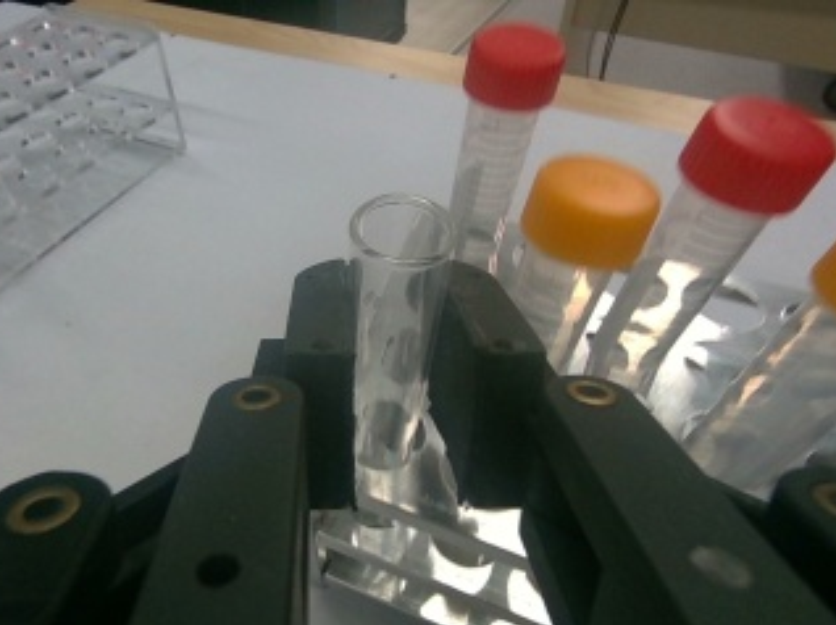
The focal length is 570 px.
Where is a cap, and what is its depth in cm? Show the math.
Pixel: (758, 156)
Opposite edges: (703, 118), (808, 188)
Apparent size = sqrt((808 - 703)**2 + (188 - 118)**2) = 126 px
Real size ~ 2.0 cm
Distance from the camera = focal length * real size / apparent size = 570 * 2.0 / 126 = 9.0 cm
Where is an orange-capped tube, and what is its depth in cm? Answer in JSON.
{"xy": [818, 371], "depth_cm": 9.3}
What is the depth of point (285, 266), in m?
0.27
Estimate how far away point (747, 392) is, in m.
0.10
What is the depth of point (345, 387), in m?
0.08
